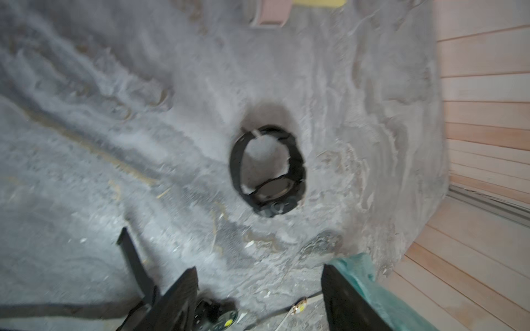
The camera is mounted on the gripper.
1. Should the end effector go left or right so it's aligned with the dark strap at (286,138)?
right
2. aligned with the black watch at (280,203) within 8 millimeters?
no
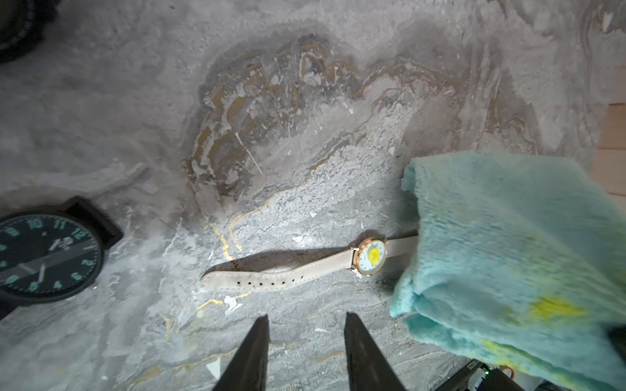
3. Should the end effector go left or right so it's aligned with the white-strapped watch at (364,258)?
right
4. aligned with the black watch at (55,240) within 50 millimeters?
no
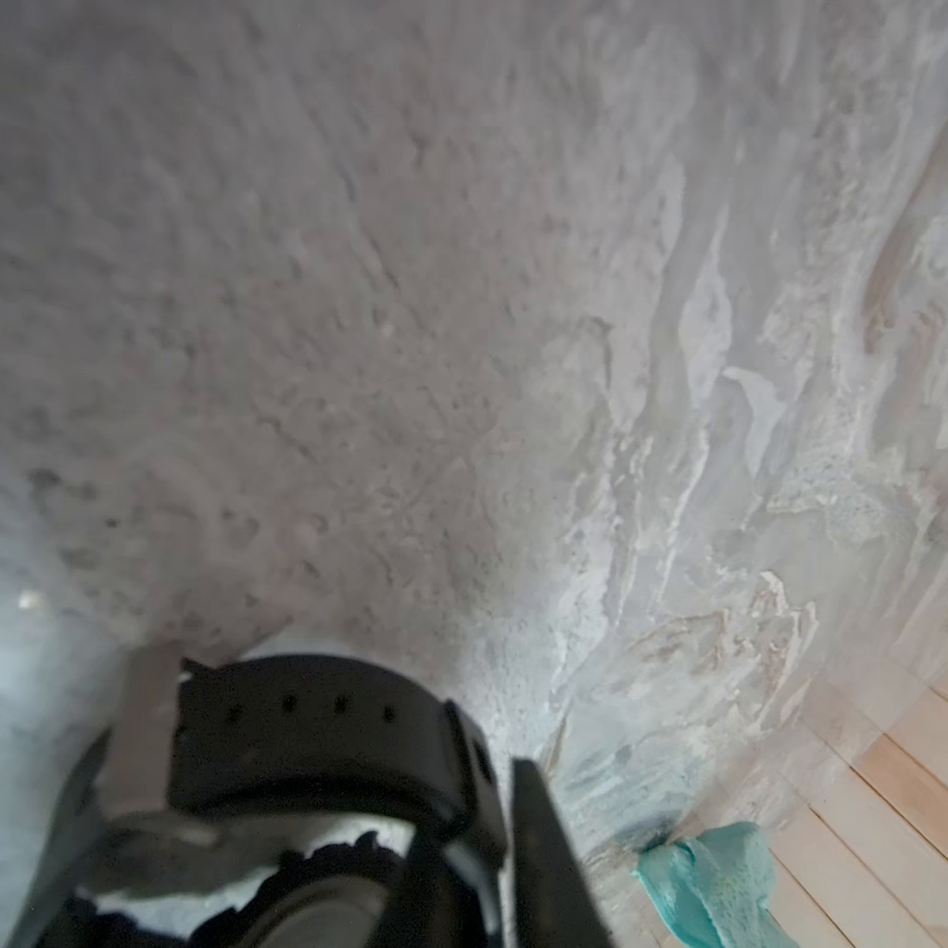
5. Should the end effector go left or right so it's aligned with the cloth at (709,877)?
right
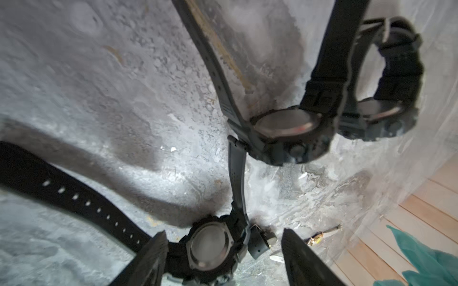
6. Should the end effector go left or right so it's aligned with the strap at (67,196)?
left
